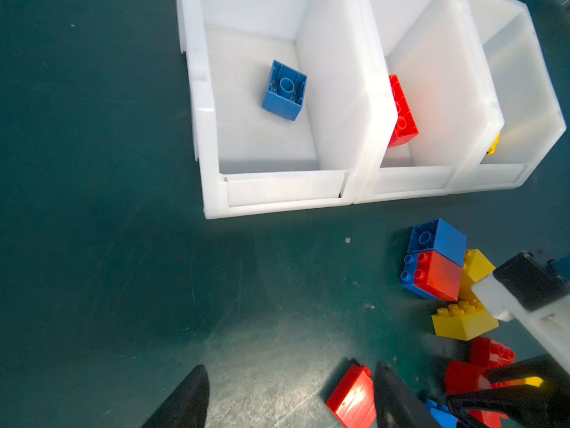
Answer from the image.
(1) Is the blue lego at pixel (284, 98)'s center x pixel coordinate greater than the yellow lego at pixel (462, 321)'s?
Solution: no
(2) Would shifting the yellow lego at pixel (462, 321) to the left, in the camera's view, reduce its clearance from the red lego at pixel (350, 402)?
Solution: yes
